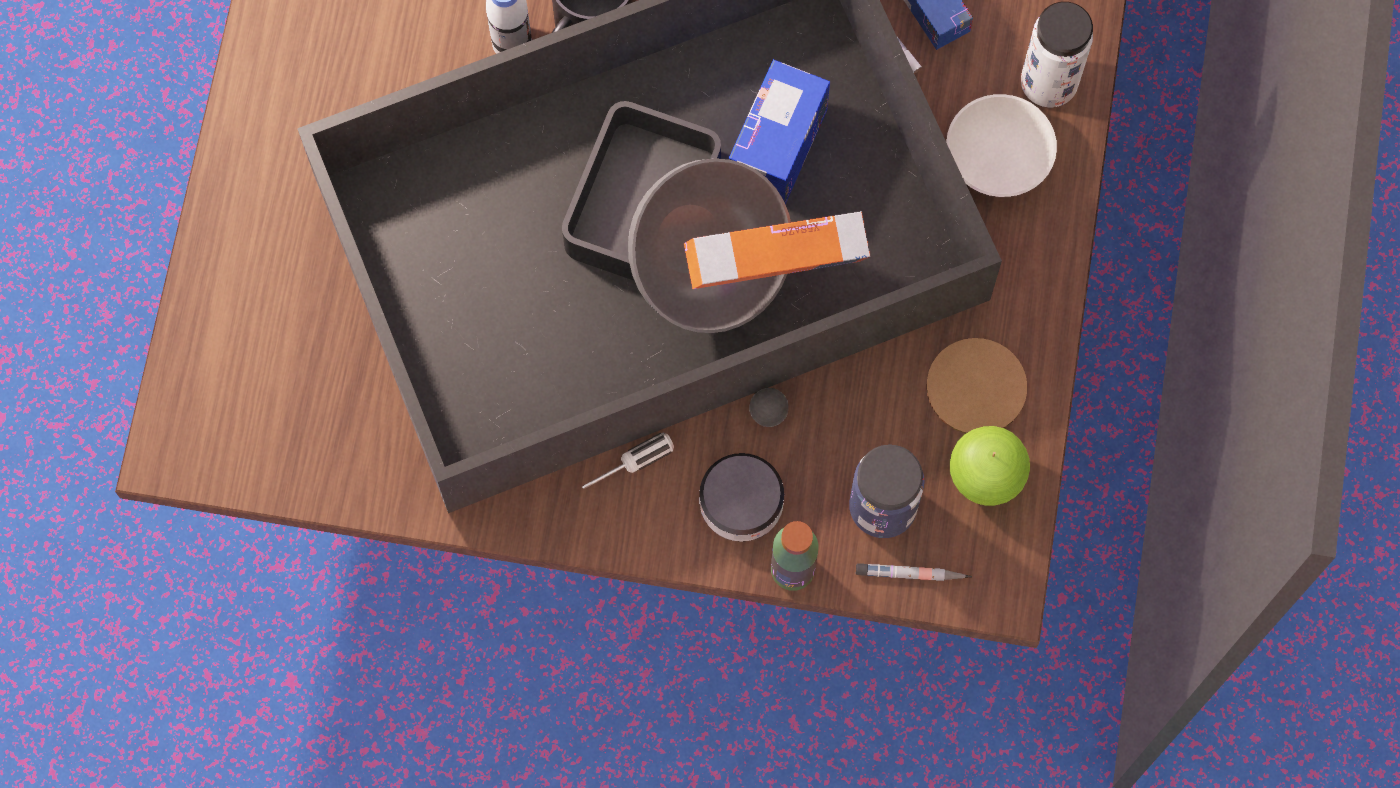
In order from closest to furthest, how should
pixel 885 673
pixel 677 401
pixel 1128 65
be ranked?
pixel 677 401
pixel 885 673
pixel 1128 65

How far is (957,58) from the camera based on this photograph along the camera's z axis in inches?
119.11

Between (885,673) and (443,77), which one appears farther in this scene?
(885,673)

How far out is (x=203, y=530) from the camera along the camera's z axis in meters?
3.560

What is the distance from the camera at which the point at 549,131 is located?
2.998 meters

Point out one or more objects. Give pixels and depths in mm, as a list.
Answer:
- bottle [794,556]: 2749 mm
- box [782,125]: 2916 mm

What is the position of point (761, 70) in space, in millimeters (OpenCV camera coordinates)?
(65, -343, 3018)

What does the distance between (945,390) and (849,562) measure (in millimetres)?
206

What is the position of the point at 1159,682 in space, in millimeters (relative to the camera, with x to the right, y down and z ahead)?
(513, 322, 3175)

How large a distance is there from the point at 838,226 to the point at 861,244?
0.030 m

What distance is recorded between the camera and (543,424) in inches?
114.32

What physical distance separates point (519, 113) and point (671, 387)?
1.292 ft

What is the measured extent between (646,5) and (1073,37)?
435mm

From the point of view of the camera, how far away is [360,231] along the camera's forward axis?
2.965m

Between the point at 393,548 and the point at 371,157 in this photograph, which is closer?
the point at 371,157

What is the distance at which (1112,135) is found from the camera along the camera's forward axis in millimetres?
3715

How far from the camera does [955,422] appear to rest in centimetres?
290.3

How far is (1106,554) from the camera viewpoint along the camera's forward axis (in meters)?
3.550
